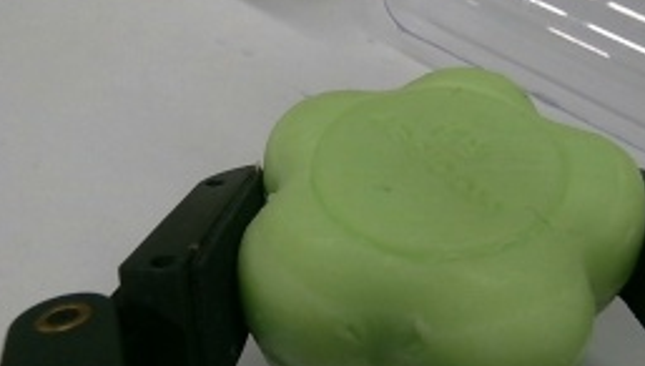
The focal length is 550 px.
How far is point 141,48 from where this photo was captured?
17.5 centimetres

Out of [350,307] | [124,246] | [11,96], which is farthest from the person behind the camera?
[11,96]

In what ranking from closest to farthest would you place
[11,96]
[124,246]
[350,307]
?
[350,307], [124,246], [11,96]

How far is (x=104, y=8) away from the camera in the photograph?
0.186m

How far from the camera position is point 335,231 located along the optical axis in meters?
0.065

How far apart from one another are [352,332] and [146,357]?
0.084ft

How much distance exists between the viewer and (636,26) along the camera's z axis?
15.7 centimetres

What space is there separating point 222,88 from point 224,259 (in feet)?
0.322

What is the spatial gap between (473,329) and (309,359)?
2.0 centimetres

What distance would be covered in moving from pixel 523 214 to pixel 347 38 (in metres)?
0.116

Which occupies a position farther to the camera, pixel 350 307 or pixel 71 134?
pixel 71 134

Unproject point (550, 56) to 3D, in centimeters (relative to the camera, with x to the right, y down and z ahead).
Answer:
(6.8, -3.8, 15.6)

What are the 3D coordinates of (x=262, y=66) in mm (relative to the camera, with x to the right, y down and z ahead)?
(-17, -35, 167)

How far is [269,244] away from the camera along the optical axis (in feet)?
0.225

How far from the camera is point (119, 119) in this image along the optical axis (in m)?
0.163

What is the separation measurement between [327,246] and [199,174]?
94mm

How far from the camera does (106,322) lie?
65 millimetres

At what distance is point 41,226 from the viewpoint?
0.491ft

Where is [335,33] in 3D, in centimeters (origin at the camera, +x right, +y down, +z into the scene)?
(0.4, -4.6, 16.9)

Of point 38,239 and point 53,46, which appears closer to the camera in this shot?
point 38,239

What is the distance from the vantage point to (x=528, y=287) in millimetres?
58

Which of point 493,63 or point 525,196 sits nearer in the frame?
point 525,196
